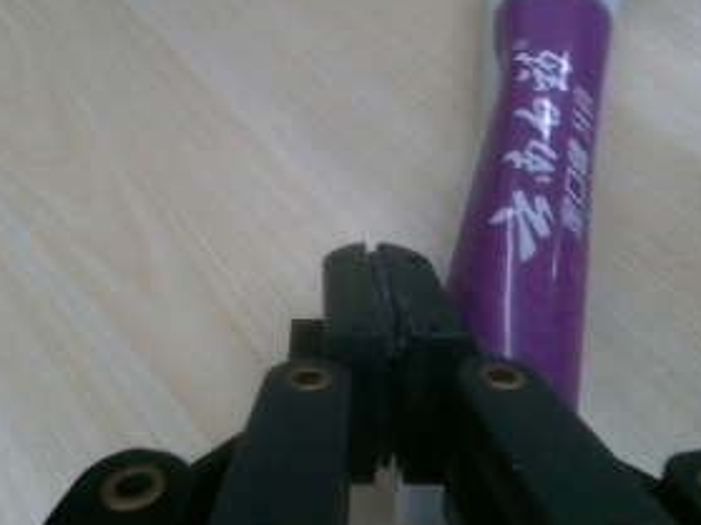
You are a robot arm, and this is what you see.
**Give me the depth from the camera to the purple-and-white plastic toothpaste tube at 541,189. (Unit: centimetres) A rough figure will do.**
12 centimetres

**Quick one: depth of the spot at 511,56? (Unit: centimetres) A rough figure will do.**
13 centimetres

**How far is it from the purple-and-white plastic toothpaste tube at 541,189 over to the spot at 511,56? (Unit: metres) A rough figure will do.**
0.04 metres

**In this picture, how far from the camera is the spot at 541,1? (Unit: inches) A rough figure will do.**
5 inches

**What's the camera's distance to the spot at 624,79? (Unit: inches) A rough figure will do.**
6 inches

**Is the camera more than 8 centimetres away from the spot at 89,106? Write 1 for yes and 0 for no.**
1

